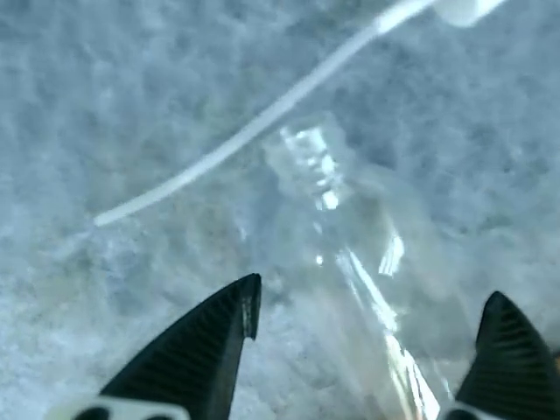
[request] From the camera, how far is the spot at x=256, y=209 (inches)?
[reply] approx. 4.6 inches
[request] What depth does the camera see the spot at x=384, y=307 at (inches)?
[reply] approx. 5.5 inches
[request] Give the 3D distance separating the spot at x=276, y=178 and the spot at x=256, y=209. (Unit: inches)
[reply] approx. 0.4 inches
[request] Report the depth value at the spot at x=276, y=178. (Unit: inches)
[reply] approx. 4.5 inches
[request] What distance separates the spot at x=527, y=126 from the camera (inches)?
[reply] approx. 4.7 inches
